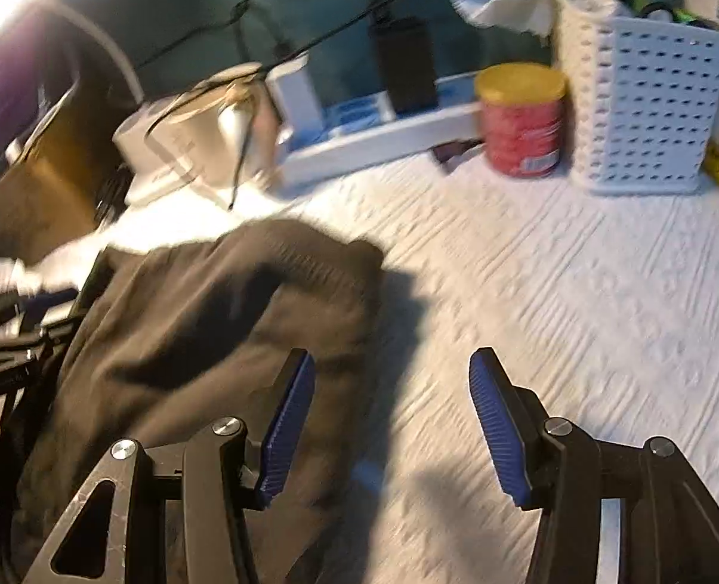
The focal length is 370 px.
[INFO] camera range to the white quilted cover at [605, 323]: 14.6 cm
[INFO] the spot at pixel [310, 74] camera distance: 26.2 cm
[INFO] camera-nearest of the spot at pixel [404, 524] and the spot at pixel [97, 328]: the spot at pixel [404, 524]
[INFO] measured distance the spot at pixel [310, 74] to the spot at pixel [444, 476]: 29.3 cm
